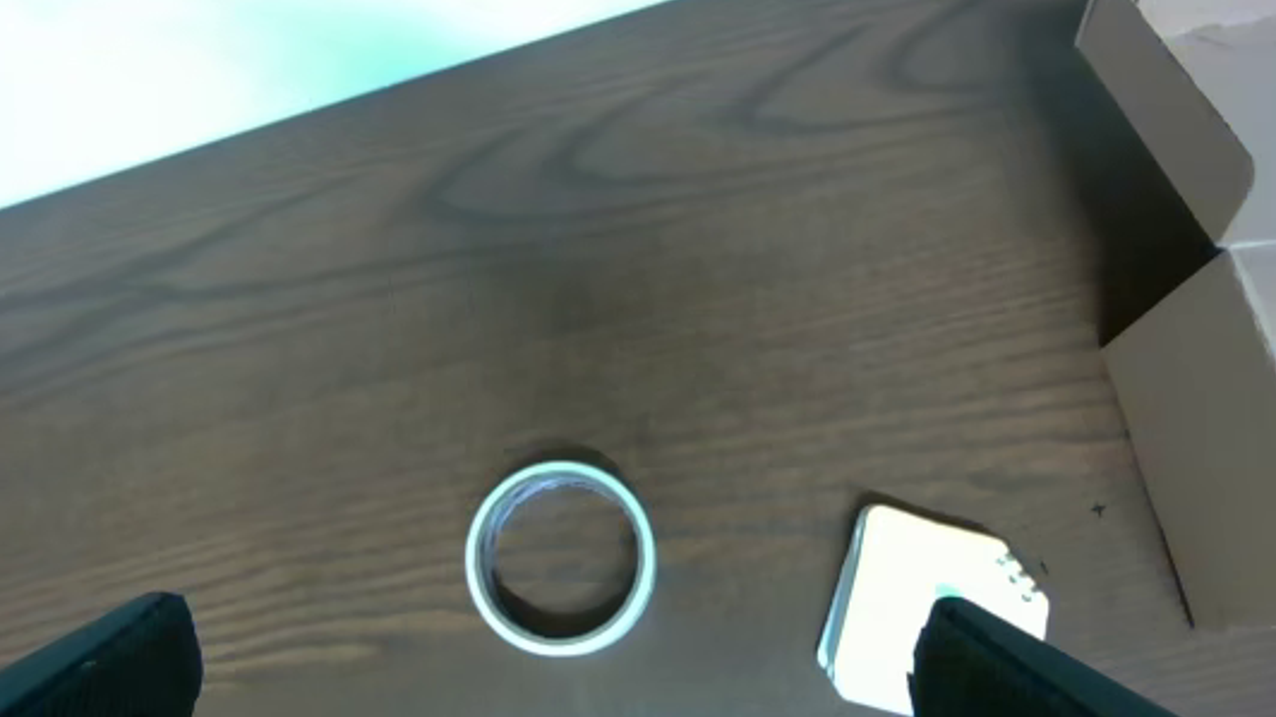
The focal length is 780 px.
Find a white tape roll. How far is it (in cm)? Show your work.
Position in the image: (555, 473)
Edges: (561, 461), (561, 655)
Size in pixels = 655 − 461 = 194 px
Actual size ≈ 9.0 cm
Distance = focal length × actual size ÷ size in pixels = 780 × 9.0 ÷ 194 = 36.2 cm
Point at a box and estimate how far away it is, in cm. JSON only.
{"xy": [1195, 27], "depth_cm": 35.8}
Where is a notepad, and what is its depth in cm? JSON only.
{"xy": [917, 562], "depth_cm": 34.6}
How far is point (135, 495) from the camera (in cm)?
44.9
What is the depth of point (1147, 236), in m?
0.399
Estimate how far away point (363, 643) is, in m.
0.395
